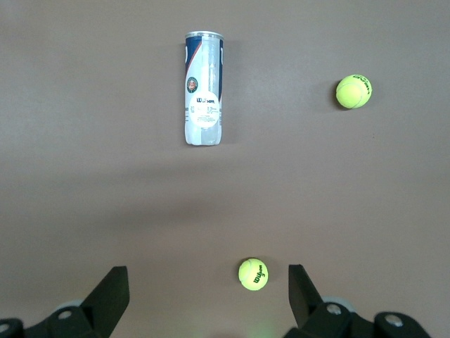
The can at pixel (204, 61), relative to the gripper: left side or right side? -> left
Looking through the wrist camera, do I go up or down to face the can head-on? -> up
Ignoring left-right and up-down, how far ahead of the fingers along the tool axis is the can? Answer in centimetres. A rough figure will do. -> approximately 38 cm
